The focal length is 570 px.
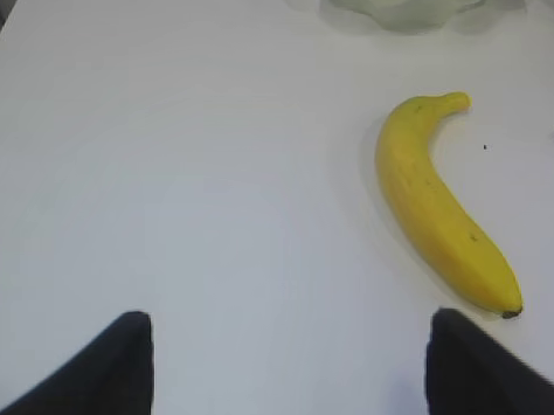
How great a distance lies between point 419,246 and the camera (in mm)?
393

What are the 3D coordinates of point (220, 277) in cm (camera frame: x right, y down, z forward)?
(-3.9, 4.8, 39.4)

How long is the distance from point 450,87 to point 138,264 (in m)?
0.307

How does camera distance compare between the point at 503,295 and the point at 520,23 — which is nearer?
the point at 503,295

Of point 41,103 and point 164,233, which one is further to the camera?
point 41,103

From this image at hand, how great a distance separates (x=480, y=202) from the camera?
1.410 ft

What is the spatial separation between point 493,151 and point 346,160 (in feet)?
0.388

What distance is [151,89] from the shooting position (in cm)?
50.9

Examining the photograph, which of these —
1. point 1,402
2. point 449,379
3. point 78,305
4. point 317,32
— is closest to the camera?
point 449,379

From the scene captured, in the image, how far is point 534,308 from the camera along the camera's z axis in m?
0.378

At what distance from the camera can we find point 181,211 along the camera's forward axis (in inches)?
16.87

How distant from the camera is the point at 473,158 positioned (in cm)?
45.6

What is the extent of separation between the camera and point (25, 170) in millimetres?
454

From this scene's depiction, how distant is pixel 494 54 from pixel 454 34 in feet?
0.144

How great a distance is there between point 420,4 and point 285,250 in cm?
26.6

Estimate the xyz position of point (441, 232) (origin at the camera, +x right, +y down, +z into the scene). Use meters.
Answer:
(0.107, 0.016, 0.374)

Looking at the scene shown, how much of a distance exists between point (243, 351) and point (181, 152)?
0.582ft

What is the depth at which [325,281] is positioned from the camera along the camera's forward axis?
391 mm

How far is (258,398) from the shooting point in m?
0.345

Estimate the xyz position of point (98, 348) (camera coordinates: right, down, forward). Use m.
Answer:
(-0.031, 0.024, 0.100)

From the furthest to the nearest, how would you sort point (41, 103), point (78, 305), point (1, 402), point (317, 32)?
point (317, 32) > point (41, 103) > point (78, 305) > point (1, 402)

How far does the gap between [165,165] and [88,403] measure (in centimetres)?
37.9

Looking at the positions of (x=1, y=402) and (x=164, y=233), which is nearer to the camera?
(x=1, y=402)
